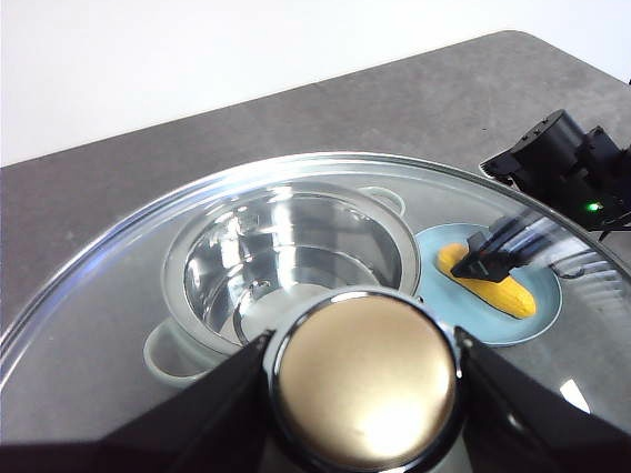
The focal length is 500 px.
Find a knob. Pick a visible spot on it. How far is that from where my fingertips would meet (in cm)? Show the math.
Where the fingertips would meet: pixel (363, 344), depth ≈ 13.3 cm
Knob: pixel (364, 380), depth ≈ 9.8 cm
Forward = object depth − fingertip depth = 9.8 − 13.3 = -3.5 cm
Right of the fingertips ≈ 0.0 cm
Down from the fingertips ≈ 0.0 cm
Straight-line distance = √(forward² + right² + down²) = √((-3.5)² + 0.0² + 0.0²) = 3.5 cm
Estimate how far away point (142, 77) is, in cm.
79.7
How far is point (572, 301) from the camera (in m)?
0.610
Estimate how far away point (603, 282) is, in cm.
18.4
